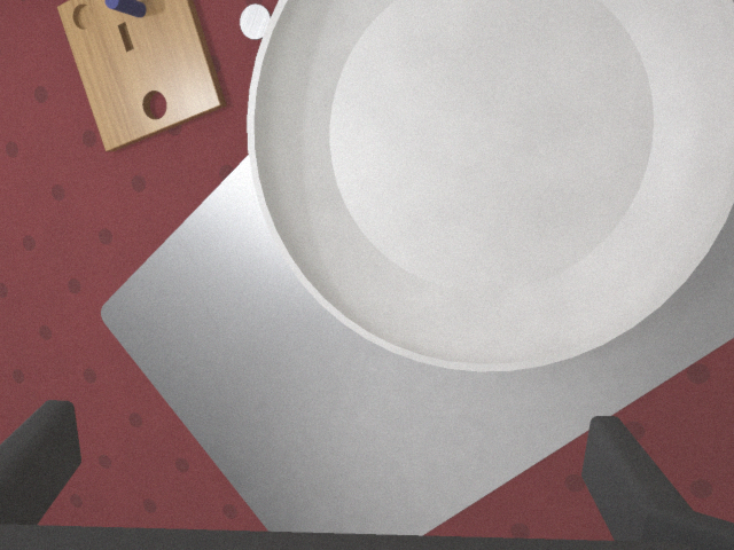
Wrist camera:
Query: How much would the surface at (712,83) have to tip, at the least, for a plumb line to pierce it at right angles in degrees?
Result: around 45 deg
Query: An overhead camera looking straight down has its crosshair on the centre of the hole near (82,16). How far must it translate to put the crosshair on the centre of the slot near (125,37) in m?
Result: around 0.037 metres
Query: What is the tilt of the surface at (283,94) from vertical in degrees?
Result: around 46 deg
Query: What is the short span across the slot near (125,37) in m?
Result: around 0.007 metres
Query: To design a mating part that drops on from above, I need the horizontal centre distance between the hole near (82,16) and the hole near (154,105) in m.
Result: around 0.081 metres
